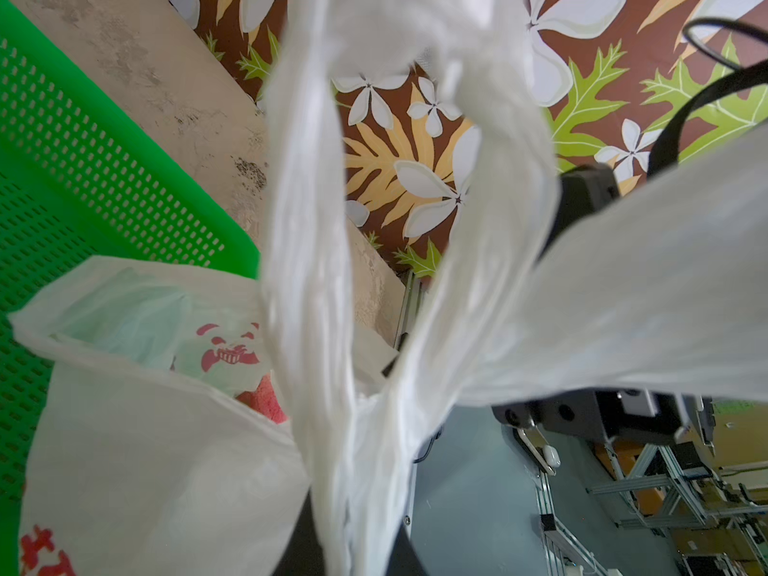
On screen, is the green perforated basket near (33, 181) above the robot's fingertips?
Yes.
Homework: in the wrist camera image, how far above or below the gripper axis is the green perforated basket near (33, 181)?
Offset is 3.5 cm up.
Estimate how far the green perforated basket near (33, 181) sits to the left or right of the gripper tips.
27.9 cm left, approximately.
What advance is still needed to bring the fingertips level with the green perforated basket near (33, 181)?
It's 22.8 cm.
